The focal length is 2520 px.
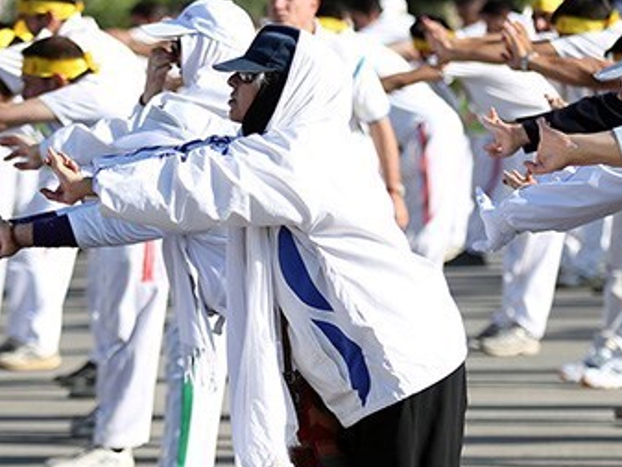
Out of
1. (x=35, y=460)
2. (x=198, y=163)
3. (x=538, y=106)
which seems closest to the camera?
(x=198, y=163)

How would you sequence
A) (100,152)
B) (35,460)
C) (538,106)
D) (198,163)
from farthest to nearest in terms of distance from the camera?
(538,106) > (35,460) > (100,152) > (198,163)

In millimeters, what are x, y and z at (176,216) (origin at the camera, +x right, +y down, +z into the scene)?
(-369, -45, 6949)

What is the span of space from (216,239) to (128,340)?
2085 millimetres

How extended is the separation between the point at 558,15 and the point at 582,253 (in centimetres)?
632

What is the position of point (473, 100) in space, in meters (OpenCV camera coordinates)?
(1.01, -0.83, 15.72)

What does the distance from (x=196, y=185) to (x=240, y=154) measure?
162mm

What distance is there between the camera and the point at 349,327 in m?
7.03

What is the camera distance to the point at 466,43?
14212mm

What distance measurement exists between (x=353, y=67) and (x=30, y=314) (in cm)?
391

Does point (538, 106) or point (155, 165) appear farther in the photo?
point (538, 106)

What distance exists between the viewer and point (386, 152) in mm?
12400

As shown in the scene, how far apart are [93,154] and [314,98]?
2.65 m

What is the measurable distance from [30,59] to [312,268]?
4.92 m

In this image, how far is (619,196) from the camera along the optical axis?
7.76 metres

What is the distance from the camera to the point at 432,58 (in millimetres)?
16229

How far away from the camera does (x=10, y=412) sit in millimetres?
14245

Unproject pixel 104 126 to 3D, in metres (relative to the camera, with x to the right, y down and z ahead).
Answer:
(-0.79, -0.41, 9.74)

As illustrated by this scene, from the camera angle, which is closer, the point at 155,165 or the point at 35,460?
the point at 155,165

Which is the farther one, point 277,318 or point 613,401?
point 613,401

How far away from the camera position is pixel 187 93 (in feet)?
30.7

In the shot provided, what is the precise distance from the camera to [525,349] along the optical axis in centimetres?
1586

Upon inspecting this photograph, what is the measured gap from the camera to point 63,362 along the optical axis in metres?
16.2
